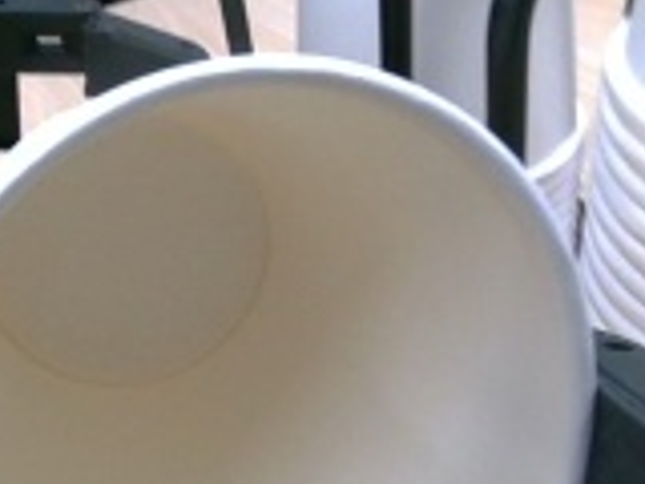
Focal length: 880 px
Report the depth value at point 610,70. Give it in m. 0.142 meters
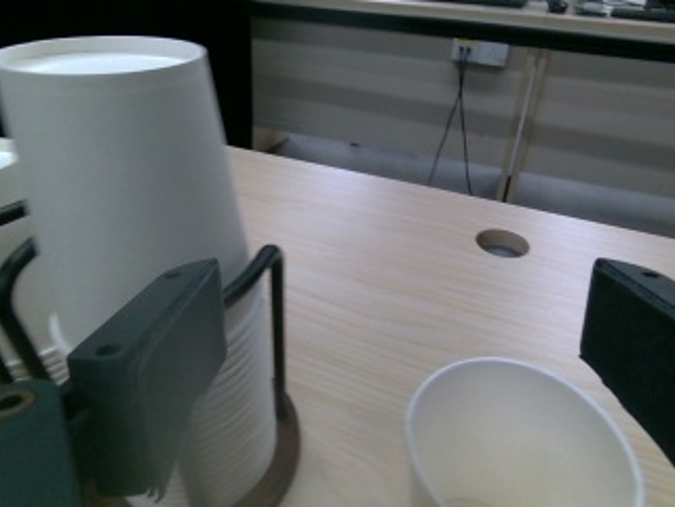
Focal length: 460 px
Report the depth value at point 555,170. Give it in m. 1.553 meters
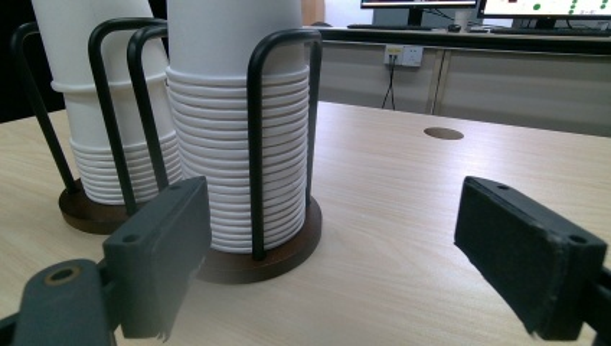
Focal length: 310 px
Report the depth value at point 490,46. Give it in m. 1.060 meters
